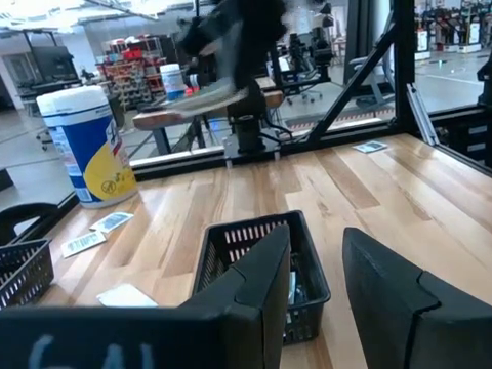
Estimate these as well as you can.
Operator: What's the left-right separation from the fingertips to the basket near column 230, row 239? In centimetres, please. Answer in a sentence.
Robot: To be in line with the basket near column 230, row 239, the fingertips should slide 8.4 cm to the left.
Operator: What's the distance to the basket near column 230, row 239 from the camera position? In centimetres, please. Answer in a sentence.
Robot: Measured from the camera, the basket near column 230, row 239 is 38.5 cm away.
